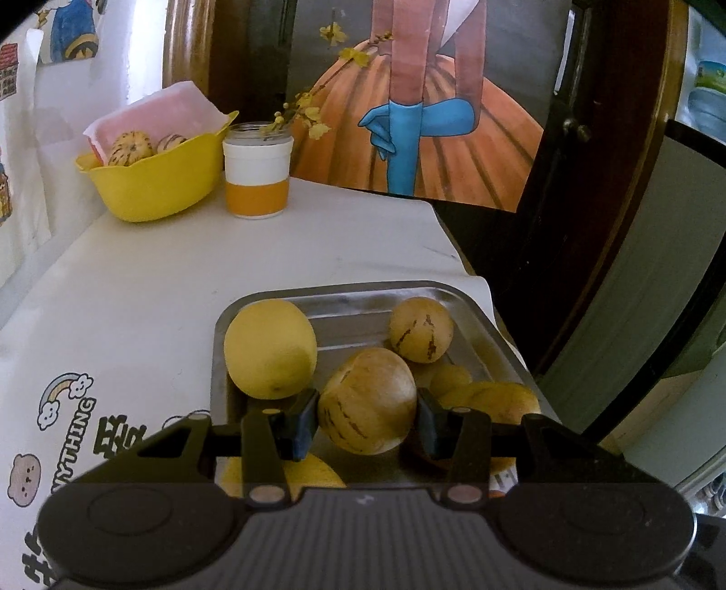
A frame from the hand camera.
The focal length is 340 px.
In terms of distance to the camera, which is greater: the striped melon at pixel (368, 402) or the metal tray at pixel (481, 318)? metal tray
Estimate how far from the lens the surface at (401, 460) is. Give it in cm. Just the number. 17.6
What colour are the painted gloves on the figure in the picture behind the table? Blue
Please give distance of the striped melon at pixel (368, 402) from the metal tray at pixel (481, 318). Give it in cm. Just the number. 16.2
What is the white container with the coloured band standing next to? The yellow basket
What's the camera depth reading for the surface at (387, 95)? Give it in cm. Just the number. 58.4
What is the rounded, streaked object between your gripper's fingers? It is a striped fruit that looks like a small melon.
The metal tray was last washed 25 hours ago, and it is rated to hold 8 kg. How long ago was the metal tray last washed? The metal tray was last washed 25 hours ago.
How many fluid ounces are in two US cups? 16 fluid ounces
